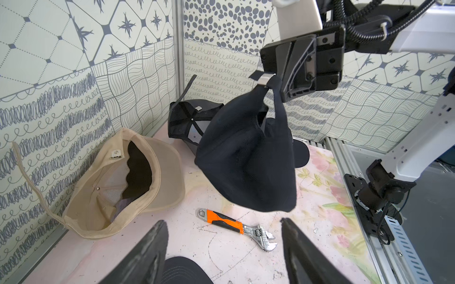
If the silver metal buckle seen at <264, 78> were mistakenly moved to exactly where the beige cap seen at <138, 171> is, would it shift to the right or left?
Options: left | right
left
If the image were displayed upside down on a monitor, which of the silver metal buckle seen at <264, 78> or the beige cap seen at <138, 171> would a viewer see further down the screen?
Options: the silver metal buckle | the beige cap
the silver metal buckle
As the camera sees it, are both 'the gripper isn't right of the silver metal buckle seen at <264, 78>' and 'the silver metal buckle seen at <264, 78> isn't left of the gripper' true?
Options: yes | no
yes
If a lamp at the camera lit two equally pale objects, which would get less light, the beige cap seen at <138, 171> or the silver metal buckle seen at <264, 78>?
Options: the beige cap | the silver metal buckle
the beige cap
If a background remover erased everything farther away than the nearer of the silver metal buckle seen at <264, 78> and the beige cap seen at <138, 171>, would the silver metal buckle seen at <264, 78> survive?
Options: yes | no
yes
